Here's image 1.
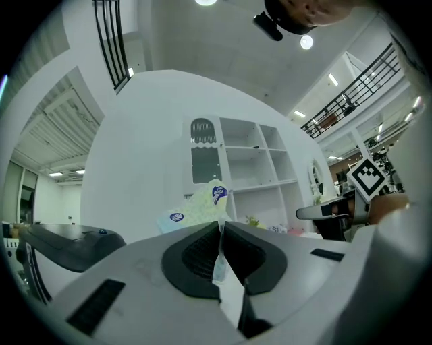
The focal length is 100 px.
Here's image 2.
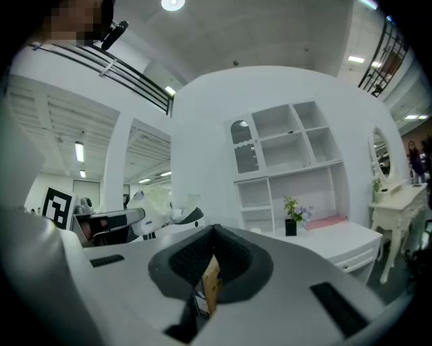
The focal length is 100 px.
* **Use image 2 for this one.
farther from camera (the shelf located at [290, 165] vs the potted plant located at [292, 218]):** The shelf.
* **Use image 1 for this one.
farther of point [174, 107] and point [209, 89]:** Point [209, 89].
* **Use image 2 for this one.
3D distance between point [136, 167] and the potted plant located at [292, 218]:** 463.9 centimetres.
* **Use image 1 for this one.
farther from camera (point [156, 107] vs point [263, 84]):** Point [263, 84].
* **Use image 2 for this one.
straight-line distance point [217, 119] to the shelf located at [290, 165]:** 110.7 centimetres.
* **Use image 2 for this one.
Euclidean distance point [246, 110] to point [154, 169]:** 381.6 centimetres.
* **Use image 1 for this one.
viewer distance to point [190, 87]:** 128.0 centimetres.
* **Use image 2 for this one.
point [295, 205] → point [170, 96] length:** 309.2 centimetres.
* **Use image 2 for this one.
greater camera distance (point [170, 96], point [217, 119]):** Point [170, 96].
